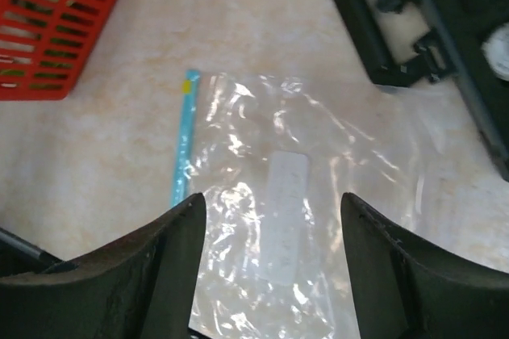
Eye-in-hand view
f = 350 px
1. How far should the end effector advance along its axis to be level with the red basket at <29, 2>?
22.1 cm
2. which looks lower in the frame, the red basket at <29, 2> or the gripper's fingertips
The gripper's fingertips
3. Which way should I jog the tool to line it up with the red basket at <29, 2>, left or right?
Left
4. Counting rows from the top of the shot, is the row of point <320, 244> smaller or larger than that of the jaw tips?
Larger
